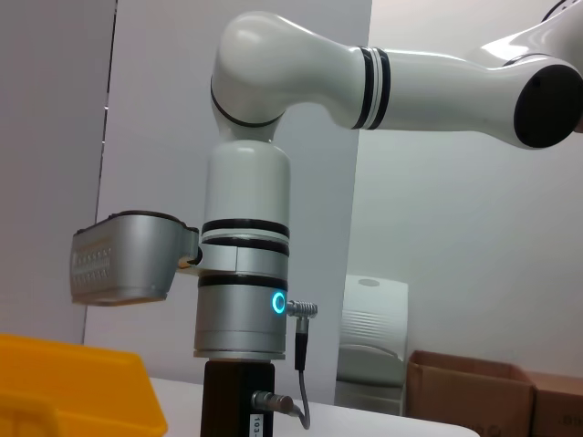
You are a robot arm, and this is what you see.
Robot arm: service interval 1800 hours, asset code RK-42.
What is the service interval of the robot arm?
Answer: 1800 hours
What's the depth to the point at pixel (x=73, y=384)? [centimetres] No need to be exact. Say it as you would aloud.
Answer: Fifty centimetres
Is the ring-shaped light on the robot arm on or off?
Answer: The ring-shaped light is on and glowing blue.
i need the depth for pixel (x=299, y=130)
[centimetres] No need to be exact. Say it as you would aloud.
Answer: Eighty-six centimetres
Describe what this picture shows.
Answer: A white and silver robot arm with black bands hangs down in front of pale grey panels, with part of a yellow bin at the lower left and brown boxes at the lower right.
Length of the straight line joining the point at pixel (x=73, y=384) and pixel (x=530, y=273)? [centimetres] No need to be exact. Say it as you would aloud.
Answer: Two hundred sixty-two centimetres
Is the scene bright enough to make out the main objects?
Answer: Yes, the scene is lit well enough to see the main objects clearly.
